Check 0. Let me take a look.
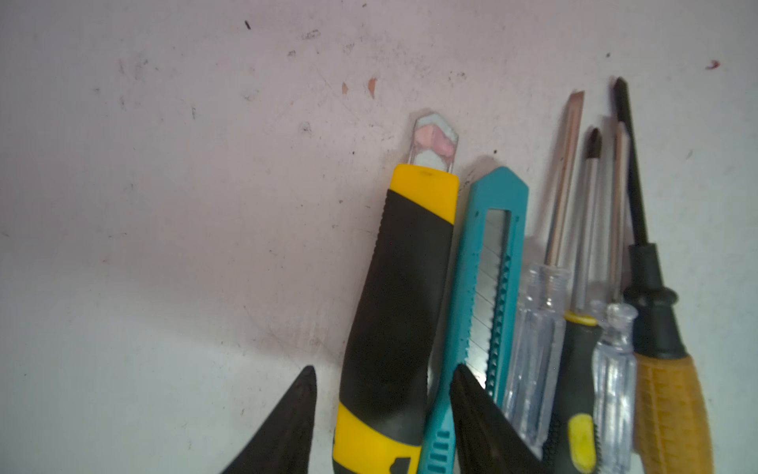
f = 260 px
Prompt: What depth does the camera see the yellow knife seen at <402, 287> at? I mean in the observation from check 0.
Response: 111 millimetres

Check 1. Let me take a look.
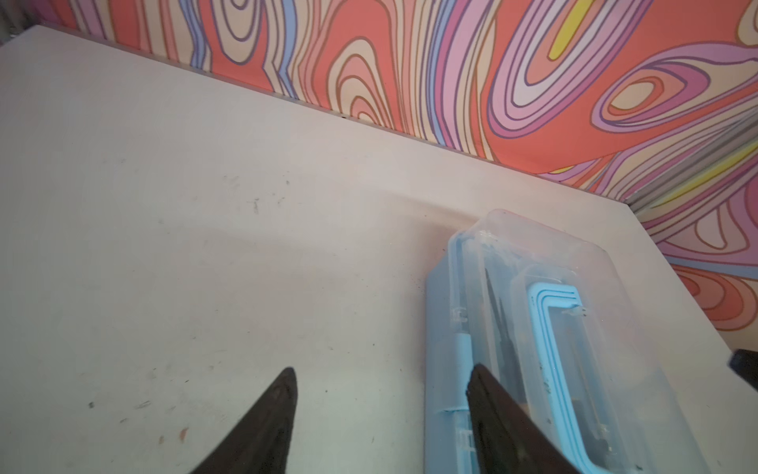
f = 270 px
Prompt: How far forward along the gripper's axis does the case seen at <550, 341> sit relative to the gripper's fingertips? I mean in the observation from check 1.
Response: 70 millimetres

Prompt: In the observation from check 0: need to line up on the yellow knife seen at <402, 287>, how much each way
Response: Right: 10 millimetres, then up: 19 millimetres

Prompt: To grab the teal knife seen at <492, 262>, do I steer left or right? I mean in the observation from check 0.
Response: Right

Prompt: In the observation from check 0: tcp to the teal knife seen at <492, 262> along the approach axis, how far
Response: 40 millimetres

